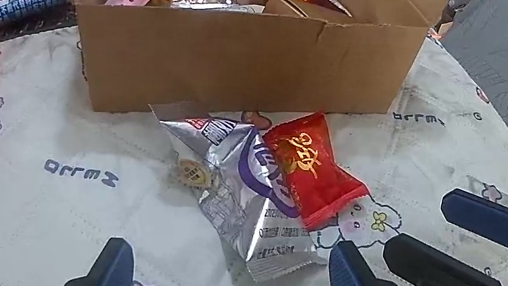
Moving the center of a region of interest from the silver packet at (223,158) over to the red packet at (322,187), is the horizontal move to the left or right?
right
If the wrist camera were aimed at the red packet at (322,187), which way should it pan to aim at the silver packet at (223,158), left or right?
left
